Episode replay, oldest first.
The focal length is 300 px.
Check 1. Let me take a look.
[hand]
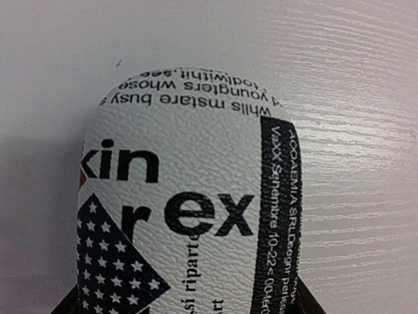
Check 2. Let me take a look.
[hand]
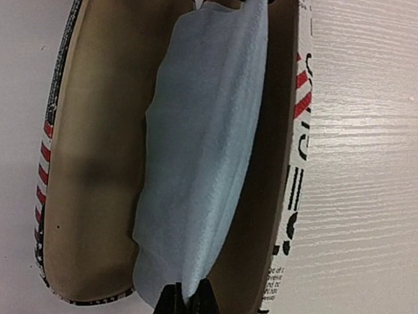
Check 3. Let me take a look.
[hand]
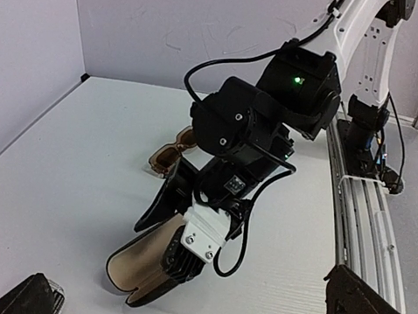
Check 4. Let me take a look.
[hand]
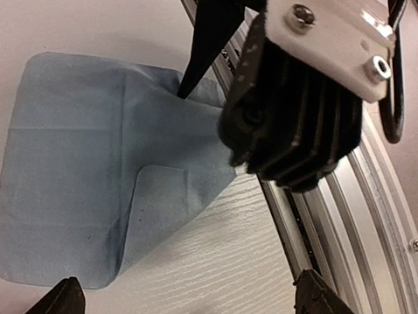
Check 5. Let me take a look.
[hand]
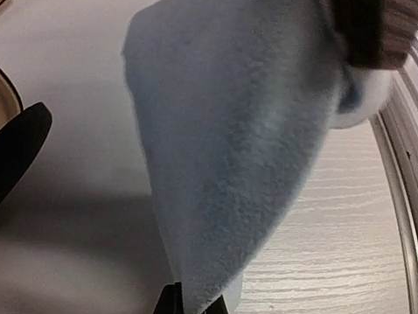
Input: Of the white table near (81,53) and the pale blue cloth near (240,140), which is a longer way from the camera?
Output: white table
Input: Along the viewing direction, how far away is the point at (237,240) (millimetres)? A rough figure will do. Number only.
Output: 59
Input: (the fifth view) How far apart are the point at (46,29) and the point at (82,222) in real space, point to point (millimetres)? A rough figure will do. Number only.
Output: 173
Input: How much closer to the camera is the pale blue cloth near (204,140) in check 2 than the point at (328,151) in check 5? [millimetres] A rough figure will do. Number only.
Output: 75
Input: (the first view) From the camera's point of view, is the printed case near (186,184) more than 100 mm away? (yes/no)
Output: no
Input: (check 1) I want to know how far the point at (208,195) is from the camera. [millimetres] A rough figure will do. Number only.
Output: 67
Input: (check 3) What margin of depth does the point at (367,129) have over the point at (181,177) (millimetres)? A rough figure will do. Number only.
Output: 261
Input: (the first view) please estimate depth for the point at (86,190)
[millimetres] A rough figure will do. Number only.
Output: 66
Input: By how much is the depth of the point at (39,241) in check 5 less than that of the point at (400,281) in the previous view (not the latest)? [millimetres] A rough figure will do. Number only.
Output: 58
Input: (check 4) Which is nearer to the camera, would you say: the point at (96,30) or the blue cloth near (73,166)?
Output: blue cloth near (73,166)
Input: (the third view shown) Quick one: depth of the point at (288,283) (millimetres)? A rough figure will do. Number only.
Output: 405
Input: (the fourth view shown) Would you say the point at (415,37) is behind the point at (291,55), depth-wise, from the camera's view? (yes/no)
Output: yes
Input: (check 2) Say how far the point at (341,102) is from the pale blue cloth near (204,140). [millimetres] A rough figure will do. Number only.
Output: 93
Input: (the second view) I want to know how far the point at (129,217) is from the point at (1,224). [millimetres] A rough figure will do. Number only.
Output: 89
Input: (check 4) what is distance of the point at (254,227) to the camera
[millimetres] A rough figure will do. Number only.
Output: 172
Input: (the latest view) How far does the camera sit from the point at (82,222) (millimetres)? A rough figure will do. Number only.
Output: 132
